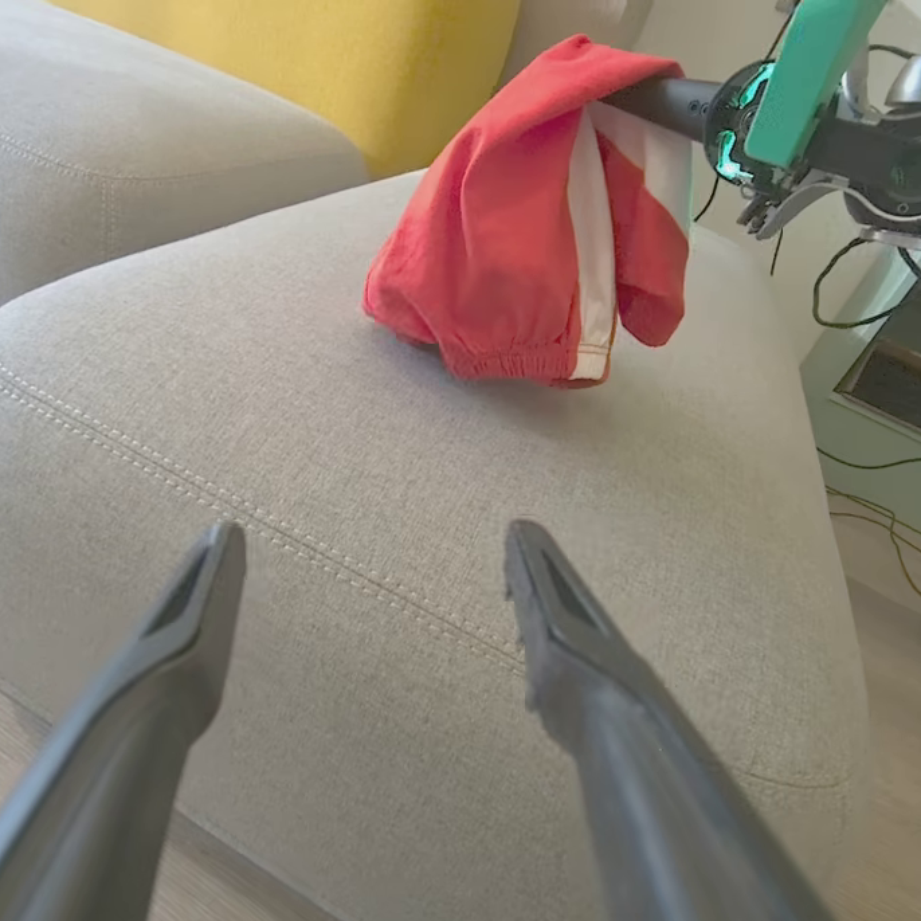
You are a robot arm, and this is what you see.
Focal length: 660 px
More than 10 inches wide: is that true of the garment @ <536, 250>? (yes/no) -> no
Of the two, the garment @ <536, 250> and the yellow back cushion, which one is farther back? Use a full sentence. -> Of the garment @ <536, 250> and the yellow back cushion, the more remote from the camera is the yellow back cushion.
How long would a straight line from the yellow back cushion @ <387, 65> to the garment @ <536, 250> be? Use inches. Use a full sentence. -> Taking depth into account, the yellow back cushion @ <387, 65> and the garment @ <536, 250> are 31.3 inches apart.
